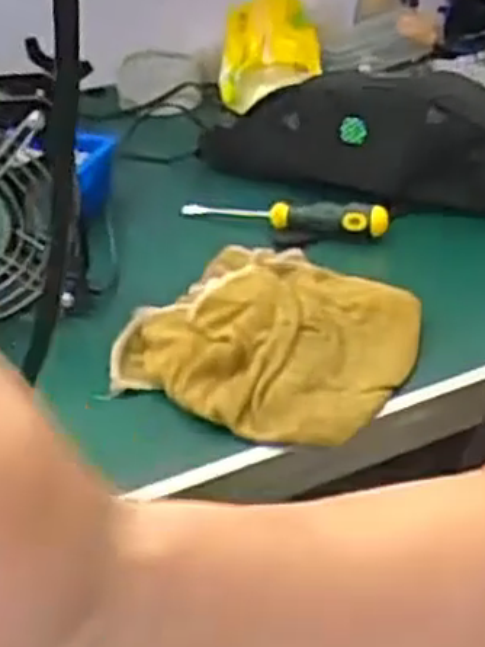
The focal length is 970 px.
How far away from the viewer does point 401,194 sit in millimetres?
743

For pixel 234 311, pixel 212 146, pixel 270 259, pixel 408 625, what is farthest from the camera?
pixel 212 146

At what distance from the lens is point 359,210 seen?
2.294 feet

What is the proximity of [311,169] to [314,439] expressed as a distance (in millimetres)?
321

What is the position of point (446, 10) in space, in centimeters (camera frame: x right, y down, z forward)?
(23.5, -36.1, 108.7)

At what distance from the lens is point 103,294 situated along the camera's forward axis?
66.7 centimetres

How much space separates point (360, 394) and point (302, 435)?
4.4 centimetres

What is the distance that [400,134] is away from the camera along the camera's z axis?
2.399 ft

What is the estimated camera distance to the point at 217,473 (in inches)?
20.32

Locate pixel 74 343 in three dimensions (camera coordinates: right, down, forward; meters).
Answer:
(-0.103, 0.012, 0.623)

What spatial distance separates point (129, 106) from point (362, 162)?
0.332 meters

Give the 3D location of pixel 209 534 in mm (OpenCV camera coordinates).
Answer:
(-7, 47, 224)

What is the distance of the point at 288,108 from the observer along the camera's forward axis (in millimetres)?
821

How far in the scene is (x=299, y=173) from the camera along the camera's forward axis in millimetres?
792

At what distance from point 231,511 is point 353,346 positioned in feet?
1.174

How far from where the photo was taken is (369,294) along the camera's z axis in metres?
0.609

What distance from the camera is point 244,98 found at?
90.9 centimetres

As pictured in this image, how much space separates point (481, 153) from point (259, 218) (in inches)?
6.93

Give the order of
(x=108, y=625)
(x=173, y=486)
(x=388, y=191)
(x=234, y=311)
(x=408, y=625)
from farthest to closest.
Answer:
(x=388, y=191)
(x=234, y=311)
(x=173, y=486)
(x=408, y=625)
(x=108, y=625)

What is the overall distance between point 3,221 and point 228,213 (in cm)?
19.8

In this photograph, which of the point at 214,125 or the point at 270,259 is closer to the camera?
the point at 270,259

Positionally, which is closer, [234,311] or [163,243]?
[234,311]

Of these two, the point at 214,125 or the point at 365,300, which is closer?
the point at 365,300
